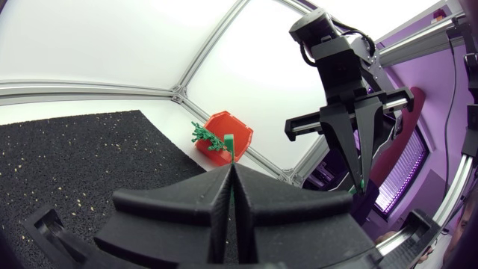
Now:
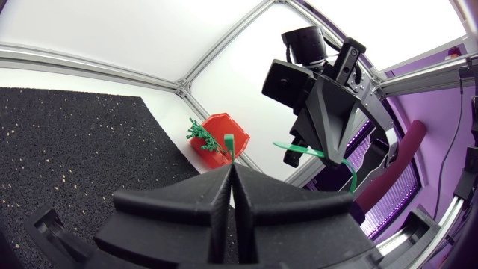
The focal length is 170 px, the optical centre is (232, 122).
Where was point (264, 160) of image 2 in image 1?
[270, 151]
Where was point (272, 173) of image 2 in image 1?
[281, 163]
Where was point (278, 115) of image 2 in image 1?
[277, 104]
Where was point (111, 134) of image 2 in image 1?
[118, 151]
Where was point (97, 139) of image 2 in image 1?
[105, 158]
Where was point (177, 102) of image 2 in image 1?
[175, 109]
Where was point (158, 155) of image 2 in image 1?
[167, 163]
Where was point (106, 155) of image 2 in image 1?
[116, 172]
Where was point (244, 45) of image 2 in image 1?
[232, 42]
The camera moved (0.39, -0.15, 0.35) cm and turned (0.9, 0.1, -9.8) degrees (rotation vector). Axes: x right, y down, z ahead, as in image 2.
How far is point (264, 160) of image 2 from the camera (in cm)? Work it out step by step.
Match in image 1: (270, 151)
Lens distortion: small
Corrected for the turn = (270, 151) rotated by (-0.9, -0.1, 9.8) degrees = (264, 160)
Parallax in x = 264 − 264 = 0 px, too small to triangulate
Depth ≈ 78.0 cm
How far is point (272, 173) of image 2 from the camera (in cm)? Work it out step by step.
Match in image 1: (281, 163)
Lens distortion: small
Corrected for the turn = (281, 163) rotated by (-0.9, -0.1, 9.8) degrees = (273, 174)
Parallax in x = 273 − 272 = 1 px, too small to triangulate
Depth ≈ 77.2 cm
